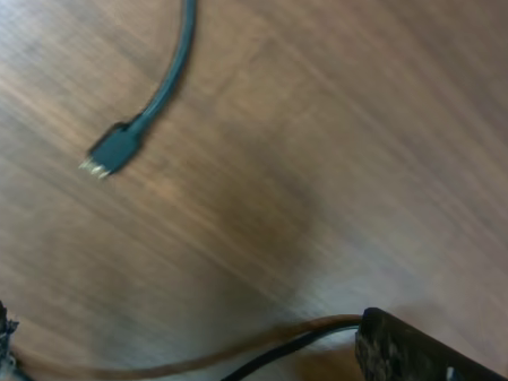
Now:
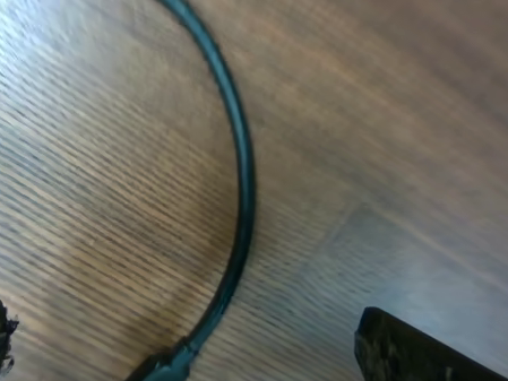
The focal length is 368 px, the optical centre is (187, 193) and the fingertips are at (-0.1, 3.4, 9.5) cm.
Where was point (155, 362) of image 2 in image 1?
[115, 128]
